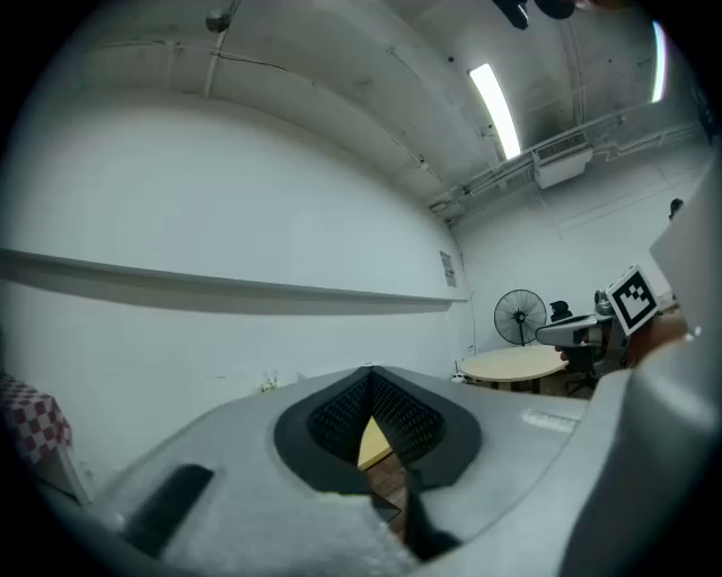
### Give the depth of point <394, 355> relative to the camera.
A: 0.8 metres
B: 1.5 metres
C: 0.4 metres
B

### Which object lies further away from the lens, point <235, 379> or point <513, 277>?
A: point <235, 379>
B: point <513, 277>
B

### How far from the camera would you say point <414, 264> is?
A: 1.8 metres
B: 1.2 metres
A

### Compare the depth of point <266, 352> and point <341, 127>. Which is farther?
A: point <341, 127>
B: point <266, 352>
A

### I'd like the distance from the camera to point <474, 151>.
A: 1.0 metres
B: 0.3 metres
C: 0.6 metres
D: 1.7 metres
D

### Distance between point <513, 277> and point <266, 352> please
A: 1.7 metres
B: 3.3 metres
B

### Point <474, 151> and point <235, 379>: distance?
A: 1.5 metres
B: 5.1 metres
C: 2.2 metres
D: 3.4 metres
D

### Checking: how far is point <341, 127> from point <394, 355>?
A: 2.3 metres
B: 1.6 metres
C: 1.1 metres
A

